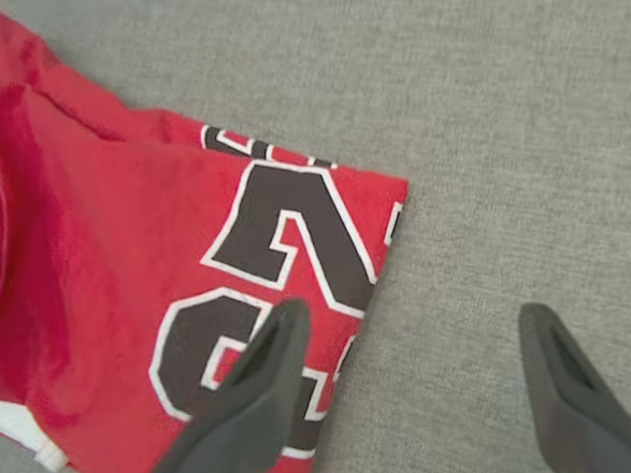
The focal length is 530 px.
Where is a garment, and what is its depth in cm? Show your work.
Pixel: (110, 229)
Endpoints: (41, 461), (190, 118)
Span in the image = √((190 − 41)² + (461 − 118)²) = 374 px
Real span ≈ 14.9 cm
Distance from the camera = focal length × real span ÷ span in the image = 530 × 14.9 ÷ 374 = 21.1 cm
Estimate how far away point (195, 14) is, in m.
0.227
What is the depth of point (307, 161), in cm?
18.8
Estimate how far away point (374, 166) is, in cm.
19.0
